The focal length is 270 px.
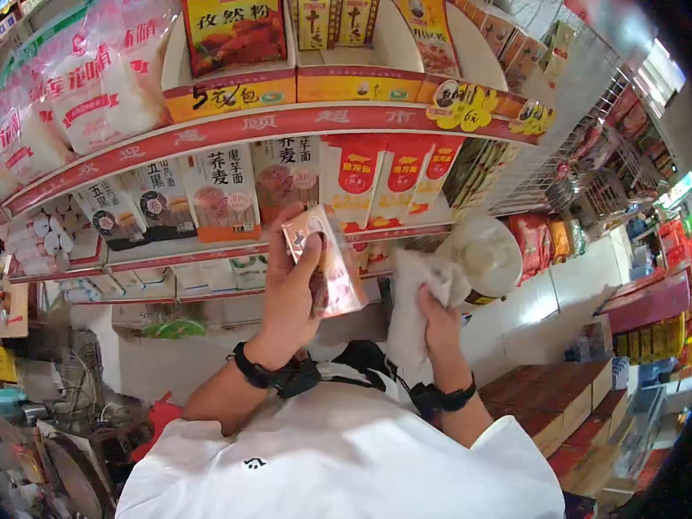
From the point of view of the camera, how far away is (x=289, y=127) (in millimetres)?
248

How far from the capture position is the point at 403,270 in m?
0.32

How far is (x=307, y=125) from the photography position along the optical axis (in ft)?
0.83

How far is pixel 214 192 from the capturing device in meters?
0.45

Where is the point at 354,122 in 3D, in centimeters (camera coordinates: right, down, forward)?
(1.2, -14.8, 26.1)

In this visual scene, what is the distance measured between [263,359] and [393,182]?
365 mm

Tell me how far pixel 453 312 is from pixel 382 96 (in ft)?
0.90

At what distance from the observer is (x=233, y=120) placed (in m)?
0.22

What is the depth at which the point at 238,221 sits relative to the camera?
500 millimetres

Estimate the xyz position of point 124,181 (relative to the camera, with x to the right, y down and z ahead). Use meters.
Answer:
(-0.439, -0.155, 0.377)

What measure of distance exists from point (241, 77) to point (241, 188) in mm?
302

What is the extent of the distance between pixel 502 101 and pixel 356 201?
0.31 meters

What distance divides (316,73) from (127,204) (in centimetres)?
48.8

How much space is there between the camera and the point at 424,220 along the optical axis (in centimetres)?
62.6

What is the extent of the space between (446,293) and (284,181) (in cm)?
36.1

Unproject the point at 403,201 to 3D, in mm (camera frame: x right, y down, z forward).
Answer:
(118, -116, 520)

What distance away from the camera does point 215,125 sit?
0.705ft

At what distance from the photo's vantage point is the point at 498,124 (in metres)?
0.28
